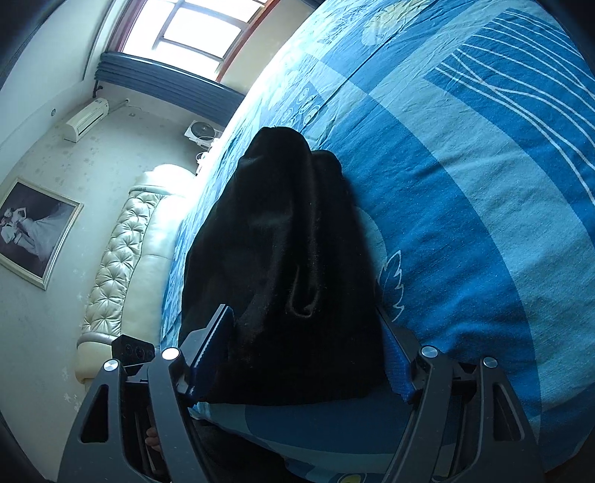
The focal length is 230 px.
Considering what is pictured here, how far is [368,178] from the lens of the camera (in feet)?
0.452

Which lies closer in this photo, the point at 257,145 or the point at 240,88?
the point at 257,145

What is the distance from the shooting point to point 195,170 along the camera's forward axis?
216.3cm

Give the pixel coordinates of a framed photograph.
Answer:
(35, 231)

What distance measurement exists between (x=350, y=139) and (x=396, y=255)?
107mm

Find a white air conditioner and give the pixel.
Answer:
(84,119)

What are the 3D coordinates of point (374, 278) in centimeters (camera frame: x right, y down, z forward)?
(3.9, 1.5, 11.5)

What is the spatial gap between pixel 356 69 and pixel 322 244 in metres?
0.216

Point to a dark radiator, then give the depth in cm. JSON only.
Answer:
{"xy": [167, 79], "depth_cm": 184.4}

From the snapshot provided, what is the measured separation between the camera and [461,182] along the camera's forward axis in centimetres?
8.3

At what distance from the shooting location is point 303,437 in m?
0.111

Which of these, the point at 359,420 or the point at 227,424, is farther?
the point at 227,424

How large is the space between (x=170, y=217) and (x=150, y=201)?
250 mm

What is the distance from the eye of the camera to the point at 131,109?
2.033 metres

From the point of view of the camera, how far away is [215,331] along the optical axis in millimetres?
94

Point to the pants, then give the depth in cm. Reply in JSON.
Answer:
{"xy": [283, 259], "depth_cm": 11.8}

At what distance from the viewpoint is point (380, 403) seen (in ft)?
0.283

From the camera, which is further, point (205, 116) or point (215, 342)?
point (205, 116)

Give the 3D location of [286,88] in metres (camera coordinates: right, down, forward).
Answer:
(-0.031, -0.348, 0.406)

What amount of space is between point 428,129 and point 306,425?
7.76 inches

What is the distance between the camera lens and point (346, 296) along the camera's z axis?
0.103m

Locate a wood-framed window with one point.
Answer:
[193, 26]
